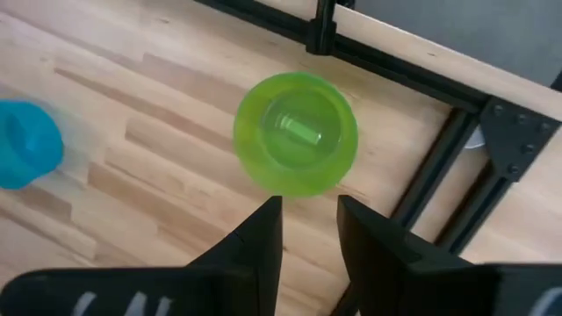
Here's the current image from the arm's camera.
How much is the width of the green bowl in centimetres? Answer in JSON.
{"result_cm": 13.6}
